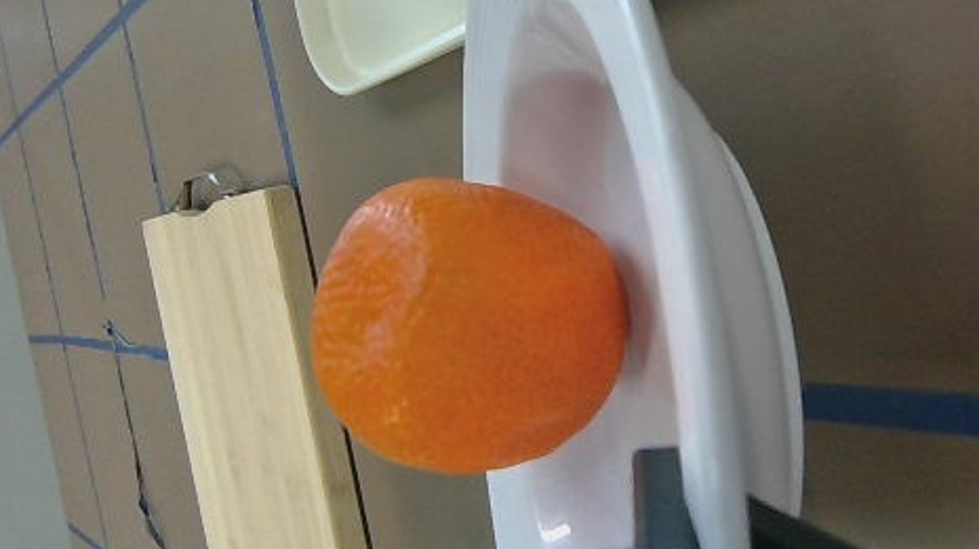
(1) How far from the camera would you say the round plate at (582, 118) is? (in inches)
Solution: 8.5 in
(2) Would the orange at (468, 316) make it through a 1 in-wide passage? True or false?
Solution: false
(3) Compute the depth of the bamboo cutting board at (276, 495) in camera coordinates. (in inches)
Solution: 21.7 in
